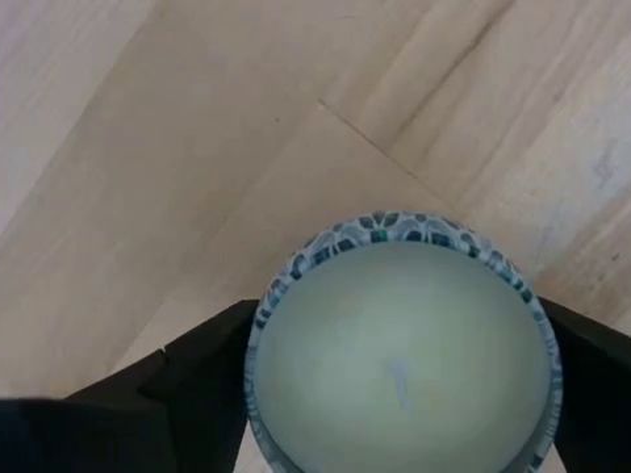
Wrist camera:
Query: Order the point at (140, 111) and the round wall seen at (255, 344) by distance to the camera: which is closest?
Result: The round wall seen at (255, 344) is nearer.
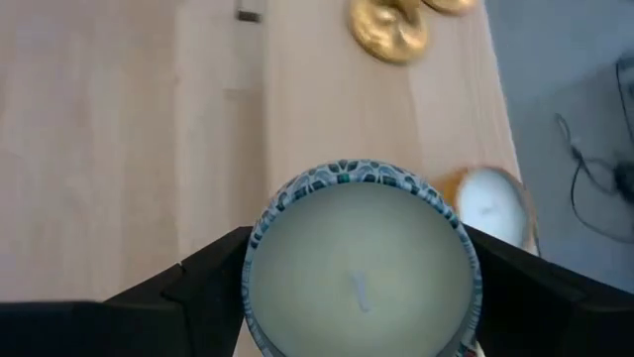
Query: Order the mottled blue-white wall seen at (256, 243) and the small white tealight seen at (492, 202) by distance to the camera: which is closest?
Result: The mottled blue-white wall is nearer.
